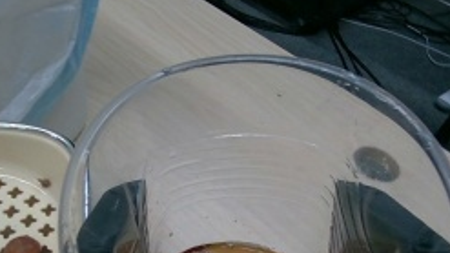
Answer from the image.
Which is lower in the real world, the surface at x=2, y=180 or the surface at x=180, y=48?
surface at x=180, y=48

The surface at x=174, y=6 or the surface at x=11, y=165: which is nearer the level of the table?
surface at x=174, y=6

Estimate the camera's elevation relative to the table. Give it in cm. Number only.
28.0

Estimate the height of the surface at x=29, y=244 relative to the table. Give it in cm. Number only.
10.5

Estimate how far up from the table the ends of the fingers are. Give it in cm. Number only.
19.0

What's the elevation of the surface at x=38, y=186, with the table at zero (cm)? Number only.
10.4

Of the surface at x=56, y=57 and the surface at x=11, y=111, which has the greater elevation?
surface at x=56, y=57

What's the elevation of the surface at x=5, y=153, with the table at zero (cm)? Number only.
11.4

